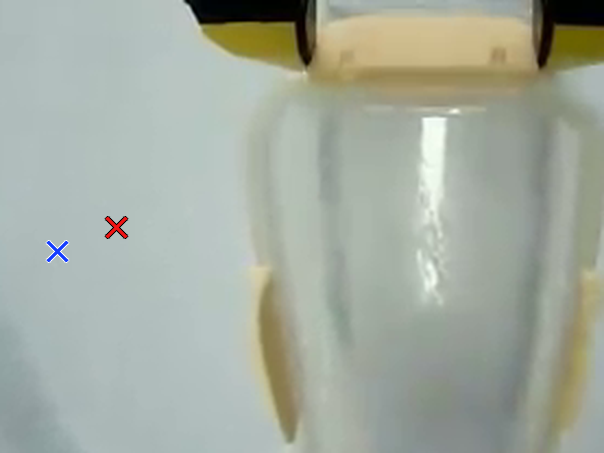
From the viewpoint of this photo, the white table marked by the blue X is 297 millimetres away.
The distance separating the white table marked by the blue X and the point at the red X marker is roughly 64 millimetres.
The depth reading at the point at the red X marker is 275 millimetres.
